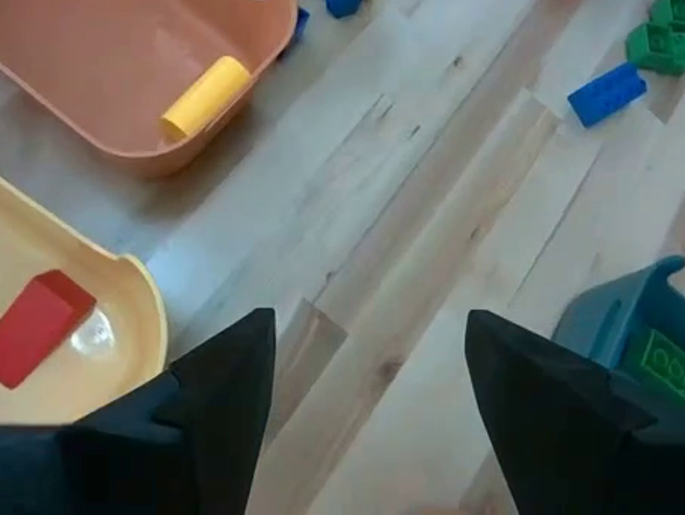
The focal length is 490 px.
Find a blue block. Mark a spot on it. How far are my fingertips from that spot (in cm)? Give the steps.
Where the fingertips would meet: pixel (375, 333), depth ≈ 11.0 cm
Blue block: pixel (616, 89), depth ≈ 41.5 cm
Ahead = object depth - fingertip depth = 41.5 - 11.0 = 30.5 cm
Right of the fingertips ≈ 23.4 cm
Down from the fingertips ≈ -15.4 cm
Straight-line distance = √(ahead² + right² + down²) = √(30.5² + 23.4² + (-15.4)²) = 41.4 cm
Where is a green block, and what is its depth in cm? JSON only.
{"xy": [673, 8], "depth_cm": 45.0}
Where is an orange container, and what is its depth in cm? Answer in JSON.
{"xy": [106, 38], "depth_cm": 32.3}
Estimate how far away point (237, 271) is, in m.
0.319
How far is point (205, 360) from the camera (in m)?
0.077
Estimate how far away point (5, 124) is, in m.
0.298
